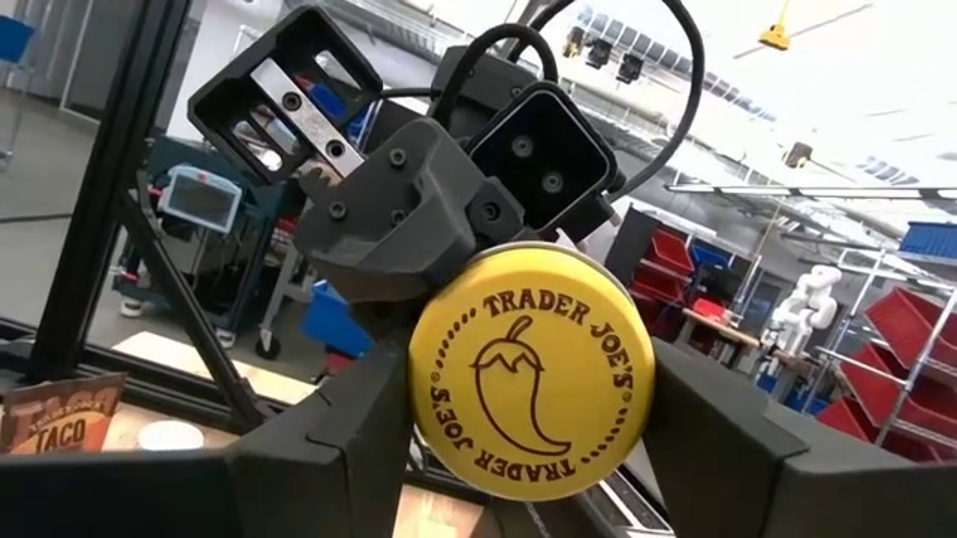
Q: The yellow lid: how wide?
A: Looks like 4.7 cm.
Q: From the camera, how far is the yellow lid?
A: About 8.7 cm.
